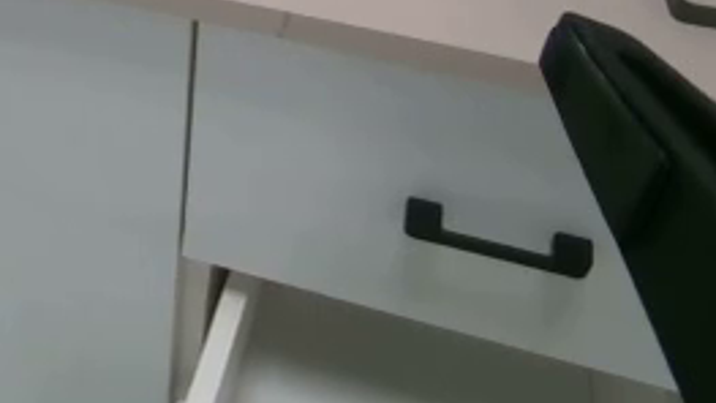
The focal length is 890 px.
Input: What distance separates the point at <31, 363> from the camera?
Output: 75.5cm, roughly.
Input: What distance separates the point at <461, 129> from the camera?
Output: 51.1cm, roughly.
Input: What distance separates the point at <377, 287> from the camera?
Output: 61.6cm, roughly.
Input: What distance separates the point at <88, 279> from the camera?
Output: 65.9cm, roughly.
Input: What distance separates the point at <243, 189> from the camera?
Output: 56.8cm, roughly.
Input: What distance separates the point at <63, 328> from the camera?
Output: 71.0cm, roughly.
